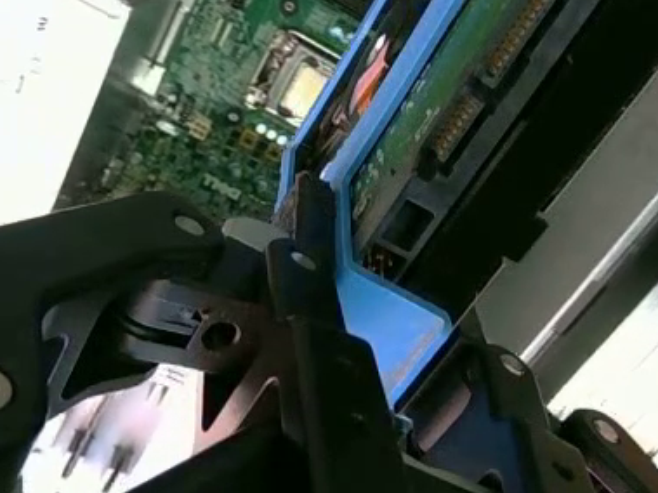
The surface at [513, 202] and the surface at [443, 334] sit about 0.03 meters from each other.
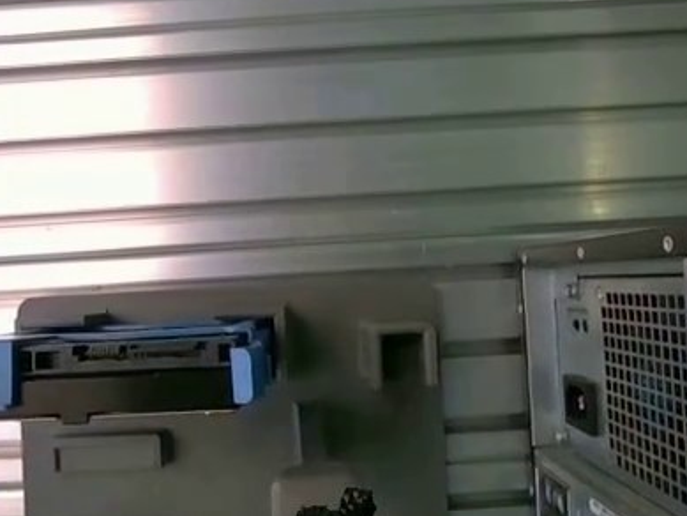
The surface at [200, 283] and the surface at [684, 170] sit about 0.26 meters from each other.
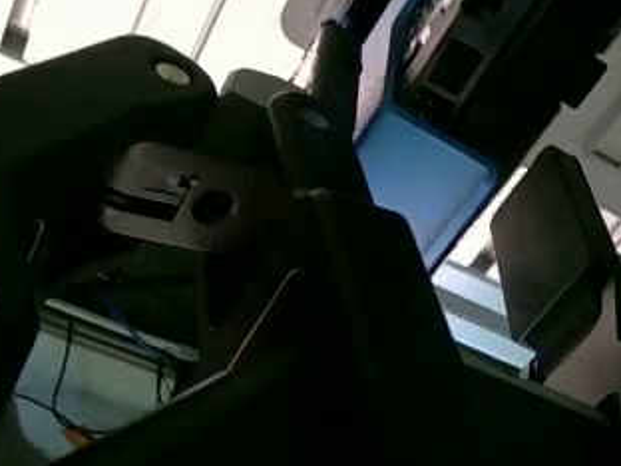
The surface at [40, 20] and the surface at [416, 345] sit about 0.24 meters from each other.
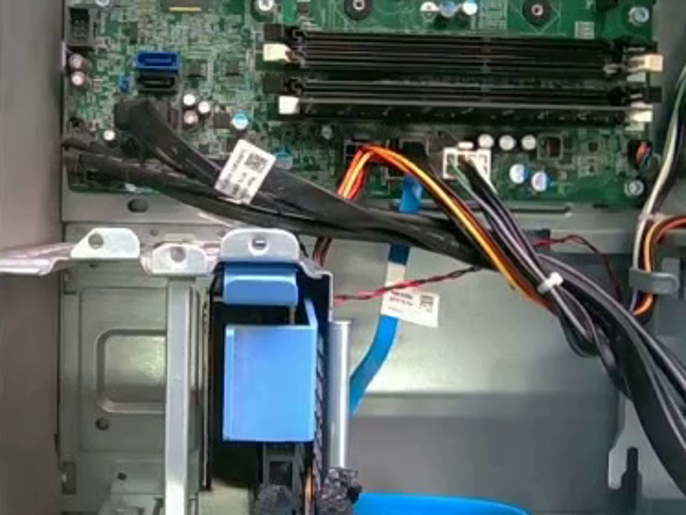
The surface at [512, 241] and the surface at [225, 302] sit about 0.13 meters from each other.
